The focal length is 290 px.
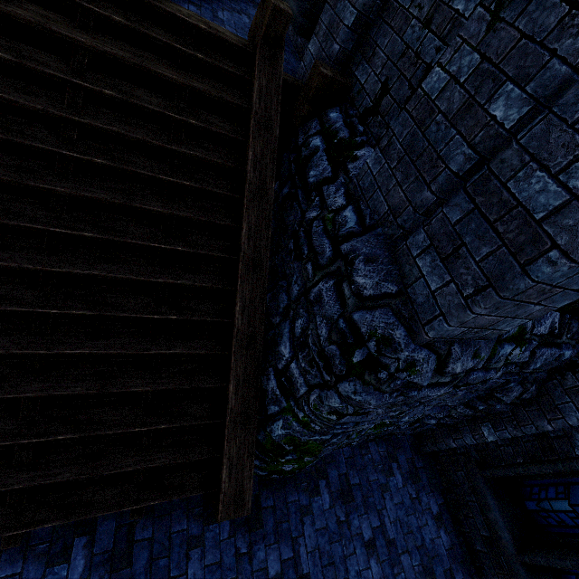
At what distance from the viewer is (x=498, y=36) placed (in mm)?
1900

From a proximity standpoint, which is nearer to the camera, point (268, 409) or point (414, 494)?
point (268, 409)

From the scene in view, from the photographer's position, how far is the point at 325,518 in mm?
4105

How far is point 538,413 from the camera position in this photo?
3.90m

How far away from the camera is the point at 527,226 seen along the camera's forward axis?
1.65m

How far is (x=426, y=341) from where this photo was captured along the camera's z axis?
221cm

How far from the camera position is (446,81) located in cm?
222

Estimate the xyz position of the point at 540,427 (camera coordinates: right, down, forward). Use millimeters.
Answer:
(3362, 1848, 3877)

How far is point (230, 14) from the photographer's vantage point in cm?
509

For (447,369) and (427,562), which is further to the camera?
(427,562)

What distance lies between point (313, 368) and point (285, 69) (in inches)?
189

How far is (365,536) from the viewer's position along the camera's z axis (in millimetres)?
4215

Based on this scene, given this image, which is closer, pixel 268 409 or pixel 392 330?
pixel 392 330

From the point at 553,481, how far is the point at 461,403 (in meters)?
1.65

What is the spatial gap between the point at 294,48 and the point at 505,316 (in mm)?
6294

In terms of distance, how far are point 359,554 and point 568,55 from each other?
18.3ft

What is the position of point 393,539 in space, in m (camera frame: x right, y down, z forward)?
(1.56, 3.76, 4.35)

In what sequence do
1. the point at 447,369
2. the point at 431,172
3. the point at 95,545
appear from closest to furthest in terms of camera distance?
the point at 431,172 → the point at 447,369 → the point at 95,545

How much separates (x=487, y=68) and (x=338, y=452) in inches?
198

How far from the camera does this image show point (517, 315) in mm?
2064

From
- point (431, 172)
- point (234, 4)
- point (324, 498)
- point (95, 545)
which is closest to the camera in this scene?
point (431, 172)

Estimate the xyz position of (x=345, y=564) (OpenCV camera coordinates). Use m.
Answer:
(0.75, 3.71, 3.91)

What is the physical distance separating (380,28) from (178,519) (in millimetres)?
6292
